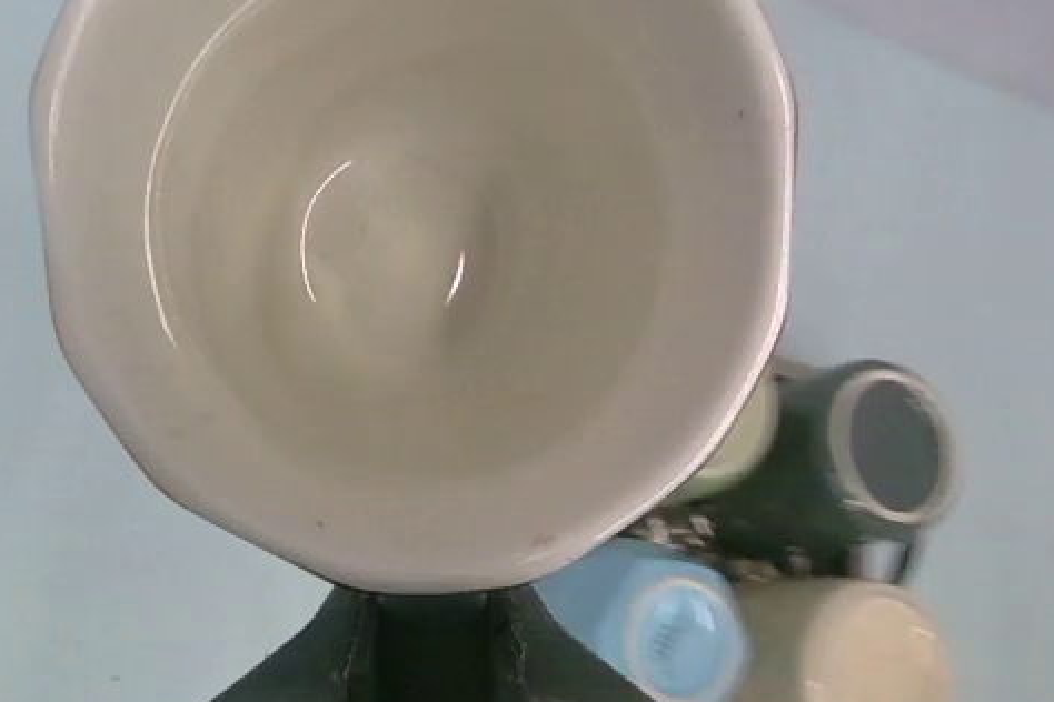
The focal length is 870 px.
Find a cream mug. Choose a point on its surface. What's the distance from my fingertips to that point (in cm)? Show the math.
Where the fingertips would meet: at (437, 572), depth: about 14.9 cm
Cream mug: at (419, 212), depth: about 12.2 cm
Forward = object depth - fingertip depth = 12.2 - 14.9 = -2.7 cm
Right of the fingertips: about -0.2 cm
Down from the fingertips: about -5.4 cm
Distance = sqrt(forward^2 + right^2 + down^2) = sqrt((-2.7)^2 + (-0.2)^2 + (-5.4)^2) = 6.0 cm
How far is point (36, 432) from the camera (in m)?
0.353
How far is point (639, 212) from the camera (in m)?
0.109
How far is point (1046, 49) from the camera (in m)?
0.539
